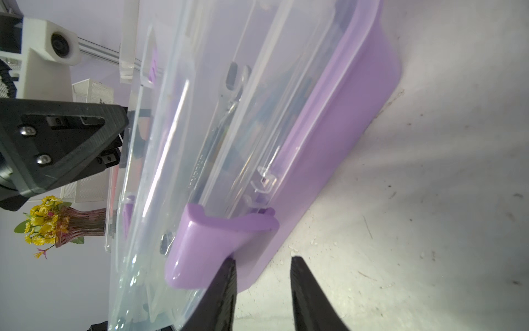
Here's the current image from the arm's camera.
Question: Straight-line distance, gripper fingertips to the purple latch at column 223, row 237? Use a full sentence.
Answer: The separation between the fingertips and the purple latch at column 223, row 237 measures 1.1 inches.

